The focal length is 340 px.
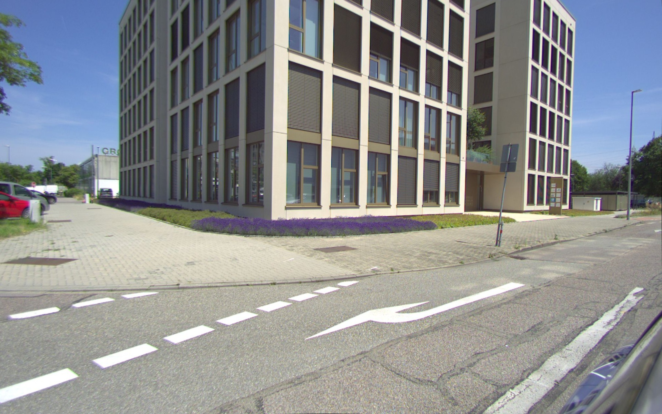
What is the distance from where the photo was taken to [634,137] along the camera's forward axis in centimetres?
2761

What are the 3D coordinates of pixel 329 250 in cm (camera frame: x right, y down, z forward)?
(7, 129, 973)

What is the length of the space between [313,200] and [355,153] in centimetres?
376

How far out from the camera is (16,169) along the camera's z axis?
58701 millimetres

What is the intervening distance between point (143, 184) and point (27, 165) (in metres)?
41.3

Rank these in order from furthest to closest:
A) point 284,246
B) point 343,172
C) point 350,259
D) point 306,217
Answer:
point 343,172, point 306,217, point 284,246, point 350,259

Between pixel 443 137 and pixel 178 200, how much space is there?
20.0m

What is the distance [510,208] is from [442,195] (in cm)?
1513

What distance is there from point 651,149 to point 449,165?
7946 cm

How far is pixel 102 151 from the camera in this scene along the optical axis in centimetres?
6073

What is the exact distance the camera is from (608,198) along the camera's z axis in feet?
161

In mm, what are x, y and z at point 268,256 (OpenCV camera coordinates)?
(-1498, 1315, 8774)

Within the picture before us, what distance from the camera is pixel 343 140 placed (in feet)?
59.5

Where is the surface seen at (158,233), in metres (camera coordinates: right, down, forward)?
(-5.90, 1.04, 12.02)

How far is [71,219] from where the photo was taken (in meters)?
17.1

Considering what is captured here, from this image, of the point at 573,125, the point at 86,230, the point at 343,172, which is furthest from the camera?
the point at 573,125

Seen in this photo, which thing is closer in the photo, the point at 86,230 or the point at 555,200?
the point at 86,230

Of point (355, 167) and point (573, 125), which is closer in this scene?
point (355, 167)

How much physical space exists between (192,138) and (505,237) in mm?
20063

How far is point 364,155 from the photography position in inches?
748

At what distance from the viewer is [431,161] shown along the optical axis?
23510 mm

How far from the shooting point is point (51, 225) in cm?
1443
